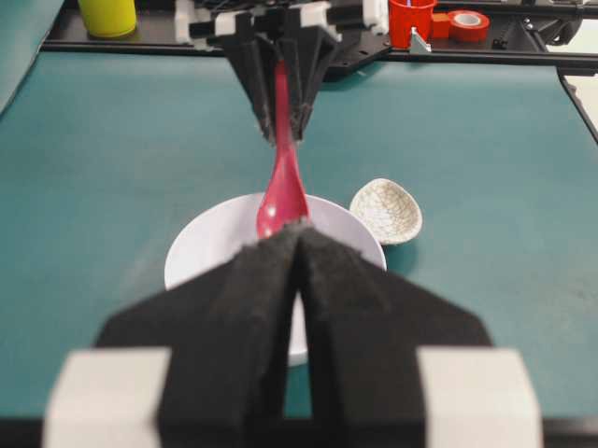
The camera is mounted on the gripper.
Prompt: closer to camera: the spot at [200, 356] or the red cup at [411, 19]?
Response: The spot at [200, 356]

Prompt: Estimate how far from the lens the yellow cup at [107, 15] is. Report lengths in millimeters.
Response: ~782 millimeters

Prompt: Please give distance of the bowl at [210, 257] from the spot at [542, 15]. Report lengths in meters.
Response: ~0.717 meters

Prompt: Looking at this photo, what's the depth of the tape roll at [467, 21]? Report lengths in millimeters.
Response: ~837 millimeters

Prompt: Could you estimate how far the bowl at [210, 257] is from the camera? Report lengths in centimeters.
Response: ~46.3 centimeters

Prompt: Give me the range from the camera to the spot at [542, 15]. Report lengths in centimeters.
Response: ~90.5 centimeters

